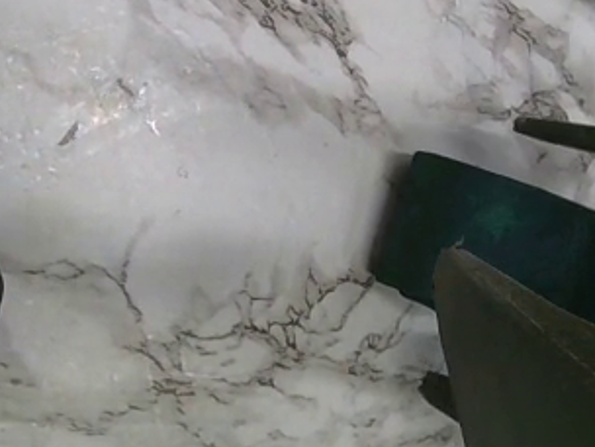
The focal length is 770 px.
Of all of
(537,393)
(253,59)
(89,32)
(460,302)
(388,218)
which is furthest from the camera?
(388,218)

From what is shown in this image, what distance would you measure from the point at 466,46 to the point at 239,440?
15.9 cm

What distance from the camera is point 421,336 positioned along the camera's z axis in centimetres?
28.6

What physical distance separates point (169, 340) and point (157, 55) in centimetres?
7.8

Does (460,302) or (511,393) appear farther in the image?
(460,302)

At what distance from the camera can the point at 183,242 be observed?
0.212m

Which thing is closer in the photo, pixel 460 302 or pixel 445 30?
pixel 460 302

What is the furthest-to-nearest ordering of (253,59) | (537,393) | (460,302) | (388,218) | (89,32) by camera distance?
(388,218) → (253,59) → (89,32) → (460,302) → (537,393)

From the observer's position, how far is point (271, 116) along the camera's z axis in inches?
8.89

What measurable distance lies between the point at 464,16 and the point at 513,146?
0.059 m

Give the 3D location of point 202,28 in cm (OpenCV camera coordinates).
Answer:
(-2.6, -5.3, 20.6)

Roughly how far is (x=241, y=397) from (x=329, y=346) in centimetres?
3.7

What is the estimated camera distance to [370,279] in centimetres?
26.4

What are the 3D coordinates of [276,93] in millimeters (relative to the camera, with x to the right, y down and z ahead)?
(-6, -39, 226)

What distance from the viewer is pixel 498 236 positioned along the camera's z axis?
236 mm

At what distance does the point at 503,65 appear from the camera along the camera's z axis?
0.296 metres

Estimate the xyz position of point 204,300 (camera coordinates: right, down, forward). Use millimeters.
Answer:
(-27, 22, 220)

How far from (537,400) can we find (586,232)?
15.2 cm

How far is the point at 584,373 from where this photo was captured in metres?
0.091

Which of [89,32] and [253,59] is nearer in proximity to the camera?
[89,32]

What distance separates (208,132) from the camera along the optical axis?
212mm

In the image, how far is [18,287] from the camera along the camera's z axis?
18.3 cm

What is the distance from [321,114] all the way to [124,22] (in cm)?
7.3
